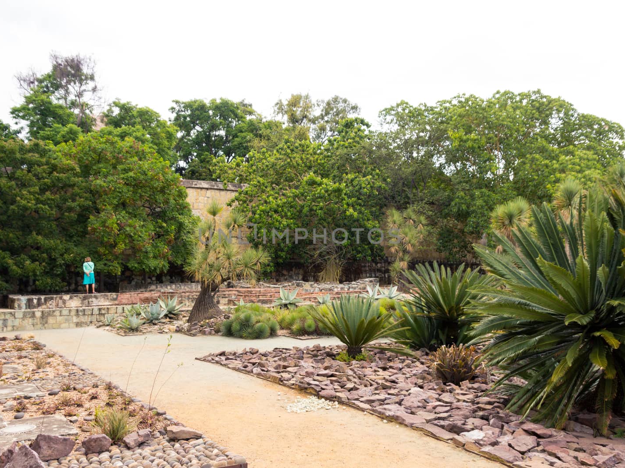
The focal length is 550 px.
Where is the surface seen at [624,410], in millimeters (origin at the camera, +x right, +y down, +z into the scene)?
(2530, 1433, 4498)

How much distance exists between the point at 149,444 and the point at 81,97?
99.0 feet

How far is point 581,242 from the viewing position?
15.2 feet

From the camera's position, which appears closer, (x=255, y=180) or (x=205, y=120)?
(x=255, y=180)

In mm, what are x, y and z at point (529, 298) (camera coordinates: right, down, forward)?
(1653, 489, 4205)

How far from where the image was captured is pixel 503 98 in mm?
23488

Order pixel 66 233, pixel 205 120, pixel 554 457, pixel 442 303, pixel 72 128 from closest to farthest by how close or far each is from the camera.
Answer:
pixel 554 457
pixel 442 303
pixel 66 233
pixel 72 128
pixel 205 120

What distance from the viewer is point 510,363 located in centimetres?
479

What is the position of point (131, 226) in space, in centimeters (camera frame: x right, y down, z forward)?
(-564, -22, 1686)

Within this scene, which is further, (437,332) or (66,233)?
(66,233)

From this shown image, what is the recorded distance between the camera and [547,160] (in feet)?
68.9

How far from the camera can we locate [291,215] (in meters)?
21.2

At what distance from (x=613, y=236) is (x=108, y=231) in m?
14.7

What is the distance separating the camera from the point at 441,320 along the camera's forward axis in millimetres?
7400

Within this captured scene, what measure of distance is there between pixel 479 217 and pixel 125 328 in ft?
47.7

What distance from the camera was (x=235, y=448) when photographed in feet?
12.8

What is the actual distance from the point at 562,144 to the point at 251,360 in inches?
830

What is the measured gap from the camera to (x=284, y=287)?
18.7 meters

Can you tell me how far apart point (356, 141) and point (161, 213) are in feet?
29.7

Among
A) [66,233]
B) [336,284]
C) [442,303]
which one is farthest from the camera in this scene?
[336,284]

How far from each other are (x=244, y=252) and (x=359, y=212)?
18.1 feet

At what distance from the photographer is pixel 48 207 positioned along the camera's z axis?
50.2ft

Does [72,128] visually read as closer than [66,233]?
No
